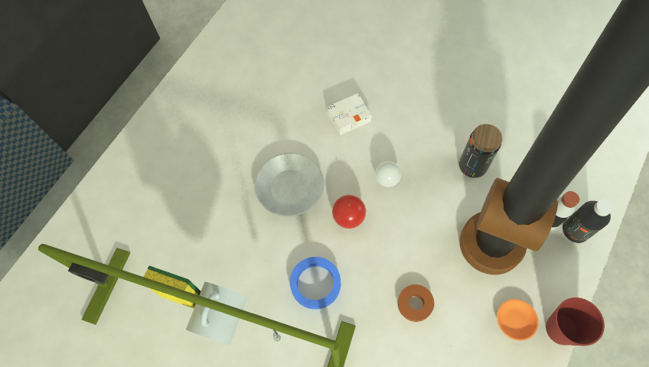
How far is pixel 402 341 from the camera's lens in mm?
1091

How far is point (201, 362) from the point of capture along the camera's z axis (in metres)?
1.086

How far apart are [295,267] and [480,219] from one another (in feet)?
1.260

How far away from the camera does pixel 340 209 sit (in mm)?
1140

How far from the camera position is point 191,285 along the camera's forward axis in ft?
2.973

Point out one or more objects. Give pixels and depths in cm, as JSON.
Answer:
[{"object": "box", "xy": [349, 114], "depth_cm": 126.9}, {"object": "bowl", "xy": [517, 319], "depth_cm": 109.7}, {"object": "cup", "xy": [575, 323], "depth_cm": 108.6}]

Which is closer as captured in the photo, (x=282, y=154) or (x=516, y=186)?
(x=516, y=186)

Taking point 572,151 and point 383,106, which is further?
point 383,106

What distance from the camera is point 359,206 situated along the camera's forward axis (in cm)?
114.3

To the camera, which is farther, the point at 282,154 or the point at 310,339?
the point at 282,154

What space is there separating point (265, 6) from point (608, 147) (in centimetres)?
91.0

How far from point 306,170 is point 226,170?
0.183 meters

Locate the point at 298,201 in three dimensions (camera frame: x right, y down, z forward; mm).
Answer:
(-57, 40, 1214)

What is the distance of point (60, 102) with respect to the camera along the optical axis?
85.77 inches

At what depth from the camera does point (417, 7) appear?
1.426m

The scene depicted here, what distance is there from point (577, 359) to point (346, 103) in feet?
4.412

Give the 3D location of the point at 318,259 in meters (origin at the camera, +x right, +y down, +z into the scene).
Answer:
(-0.012, 0.158, 1.139)

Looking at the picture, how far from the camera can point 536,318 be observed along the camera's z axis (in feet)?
3.552
